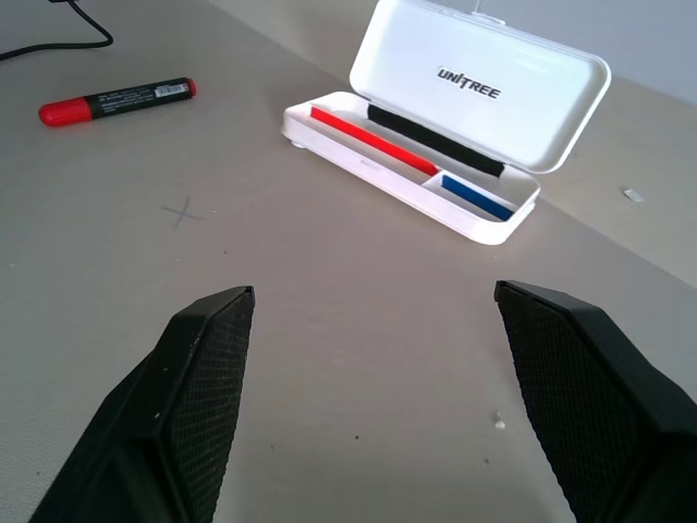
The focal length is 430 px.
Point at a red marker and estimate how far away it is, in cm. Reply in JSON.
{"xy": [124, 100], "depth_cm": 35.0}
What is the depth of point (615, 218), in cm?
32.2
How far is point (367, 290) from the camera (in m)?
0.245
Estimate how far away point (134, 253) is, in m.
0.244
